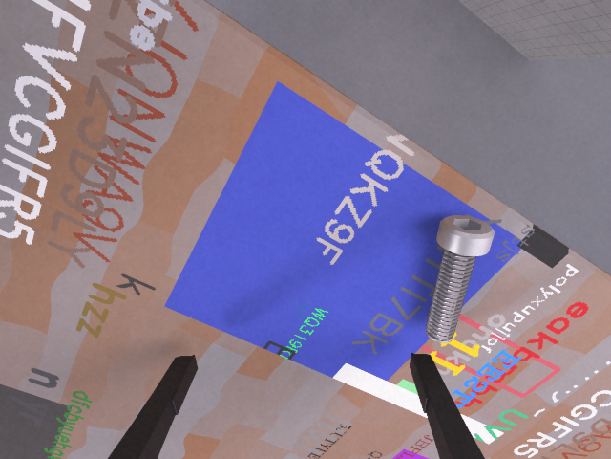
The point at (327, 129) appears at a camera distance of 11.1cm.
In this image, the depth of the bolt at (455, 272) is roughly 11.8cm.
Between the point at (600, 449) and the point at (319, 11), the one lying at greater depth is the point at (319, 11).
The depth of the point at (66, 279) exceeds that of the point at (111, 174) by 2.2cm.
